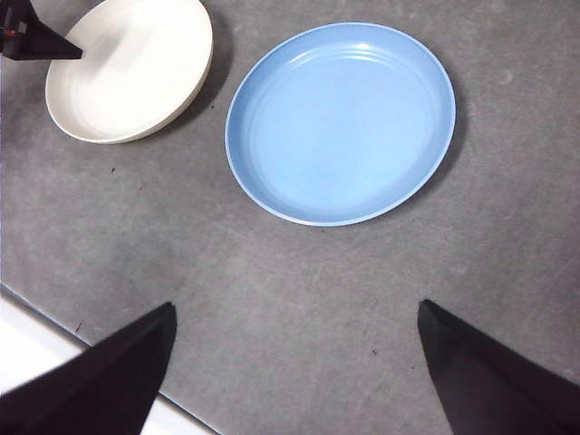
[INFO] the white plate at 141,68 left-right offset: left: 6.7 in
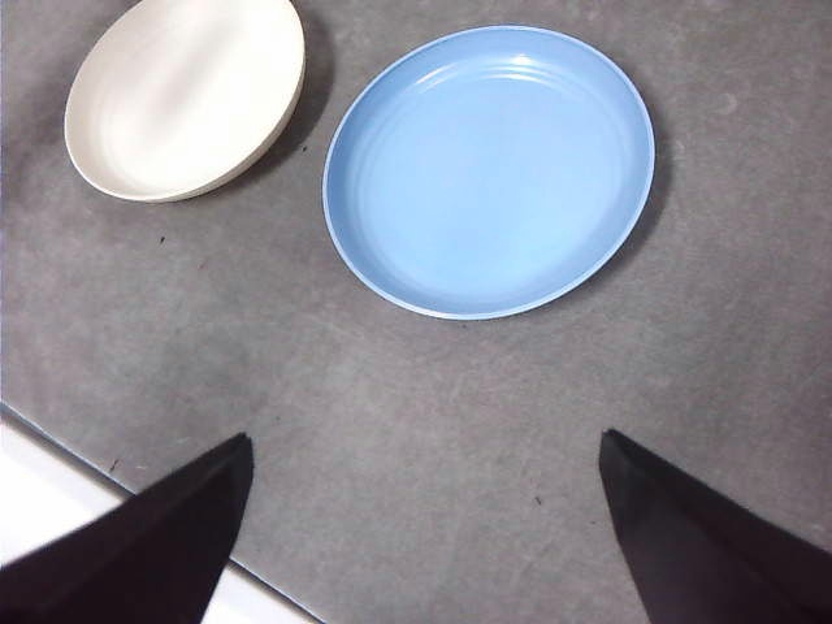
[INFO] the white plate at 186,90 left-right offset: left: 7.3 in
